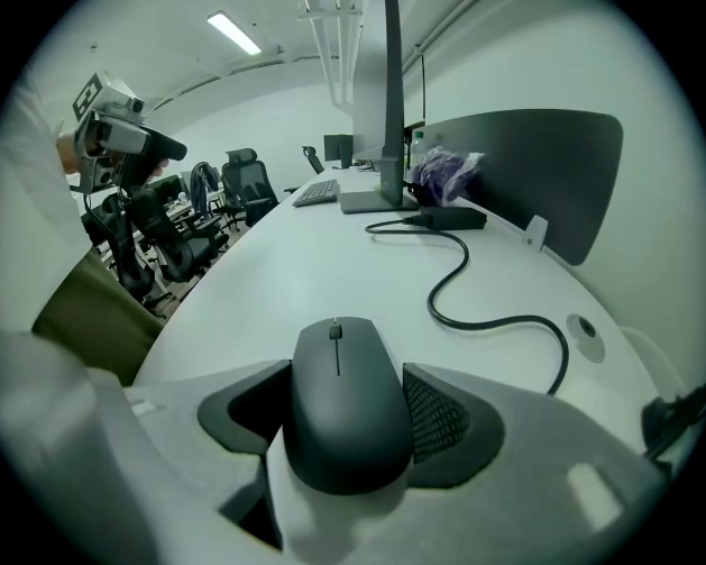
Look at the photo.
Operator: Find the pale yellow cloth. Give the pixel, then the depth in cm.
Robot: Not in this picture.
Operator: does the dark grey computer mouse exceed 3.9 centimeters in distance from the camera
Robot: Yes.
